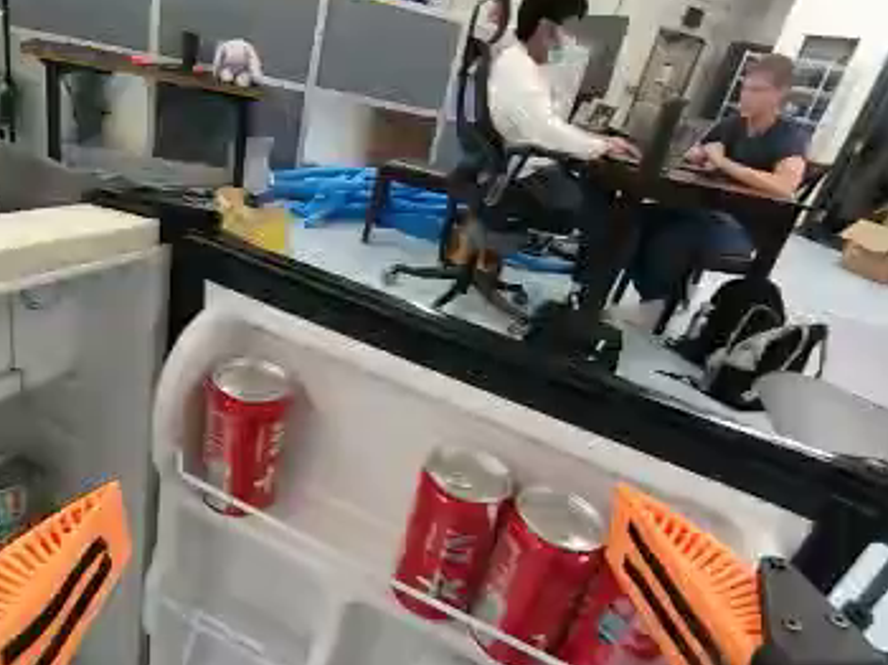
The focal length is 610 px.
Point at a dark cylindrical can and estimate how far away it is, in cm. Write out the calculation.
Pixel: (465, 483)
Endpoints: (429, 593), (475, 454)
Size in the image = sqrt((475 - 429)^2 + (593 - 454)^2) = 146 px
Physical size ≈ 9.2 cm
Depth = focal length * physical size / size in the image = 610 * 9.2 / 146 = 38.4 cm
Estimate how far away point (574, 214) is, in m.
2.335
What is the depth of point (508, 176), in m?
2.279
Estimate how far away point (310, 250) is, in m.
3.090
